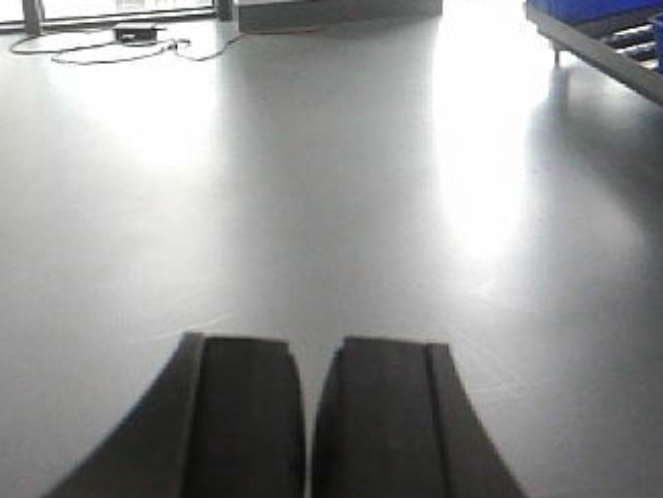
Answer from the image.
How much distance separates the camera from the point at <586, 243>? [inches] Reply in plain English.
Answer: The depth of the point at <586, 243> is 85.9 inches.
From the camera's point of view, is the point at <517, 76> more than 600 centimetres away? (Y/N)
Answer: N
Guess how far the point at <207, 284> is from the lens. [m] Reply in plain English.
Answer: Measured from the camera, the point at <207, 284> is 2.072 metres away.
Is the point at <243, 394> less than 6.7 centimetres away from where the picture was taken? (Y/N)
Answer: N
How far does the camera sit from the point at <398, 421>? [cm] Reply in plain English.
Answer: The point at <398, 421> is at a depth of 10.5 centimetres.
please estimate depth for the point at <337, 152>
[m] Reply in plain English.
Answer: The distance between the lens and the point at <337, 152> is 2.753 metres.
